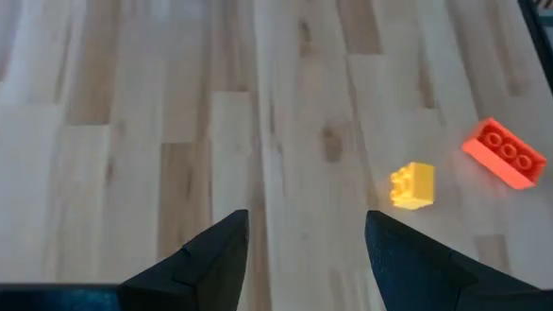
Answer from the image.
Checking alignment with the orange block seen at (504, 154): does the arm go left or right?
A) left
B) right

B)

The gripper must shift which way to line up with the yellow block seen at (413, 184), left or right?
A) right
B) left

A)

Robot, how far forward along the gripper's axis is the orange block seen at (504, 154) from your fingertips?
A) 57.1 cm
B) 8.8 cm
C) 16.5 cm
D) 30.7 cm

C)

How far away does the yellow block seen at (413, 184) sit from the point where this was shot?
A) 45.1 cm
B) 24.4 cm

B)

